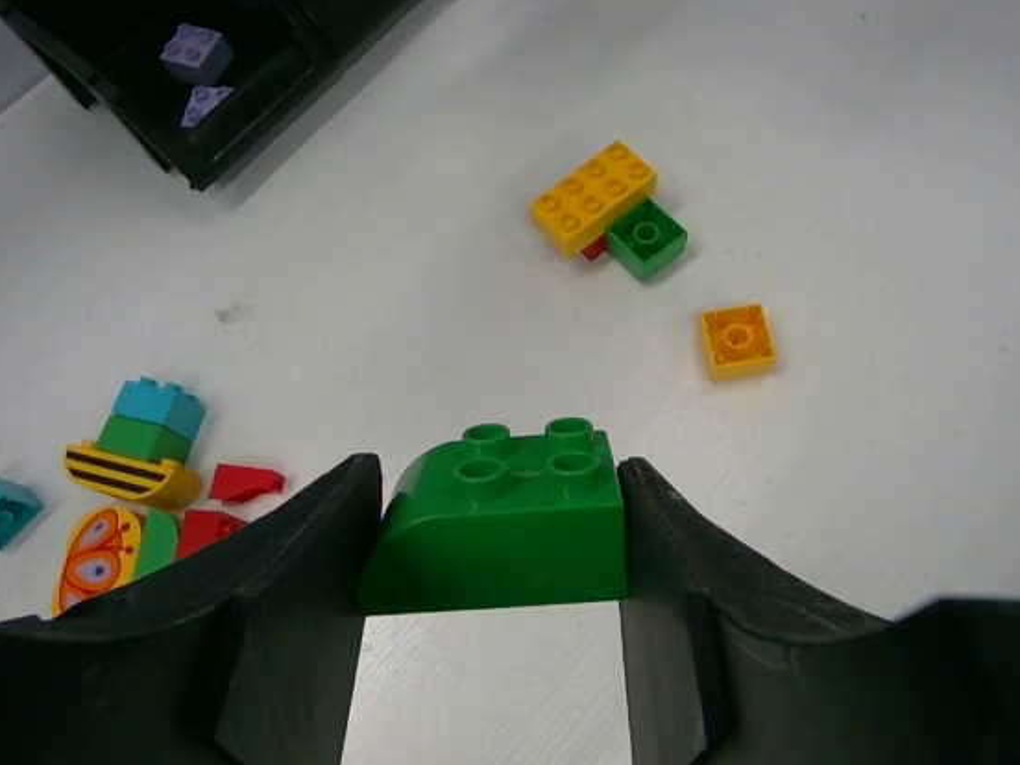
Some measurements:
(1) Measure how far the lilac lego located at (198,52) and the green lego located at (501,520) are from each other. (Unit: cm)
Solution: around 47.5 centimeters
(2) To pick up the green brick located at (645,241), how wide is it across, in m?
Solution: around 0.036 meters
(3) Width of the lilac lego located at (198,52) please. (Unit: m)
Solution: around 0.038 meters
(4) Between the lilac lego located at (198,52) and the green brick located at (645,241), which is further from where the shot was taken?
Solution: the lilac lego
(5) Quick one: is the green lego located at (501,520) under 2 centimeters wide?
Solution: no
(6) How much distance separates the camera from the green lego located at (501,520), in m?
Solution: around 0.118 meters
